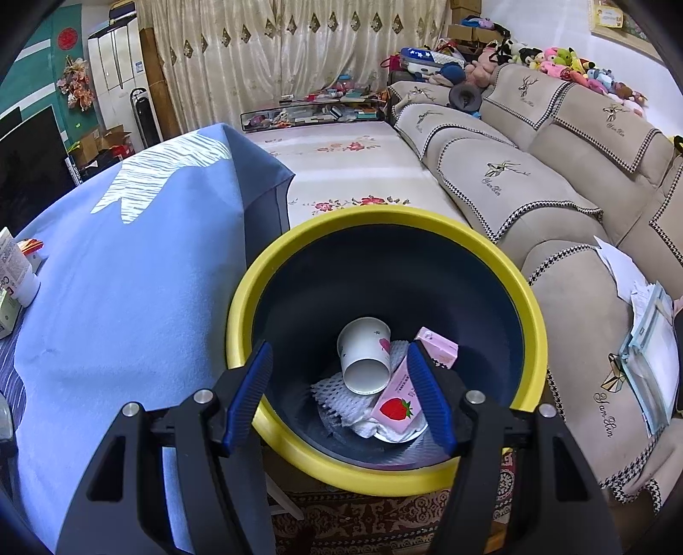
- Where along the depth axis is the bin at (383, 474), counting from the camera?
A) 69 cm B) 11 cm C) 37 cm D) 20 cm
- B
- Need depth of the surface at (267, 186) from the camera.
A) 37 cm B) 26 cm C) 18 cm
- A
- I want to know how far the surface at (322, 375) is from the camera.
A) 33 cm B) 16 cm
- A
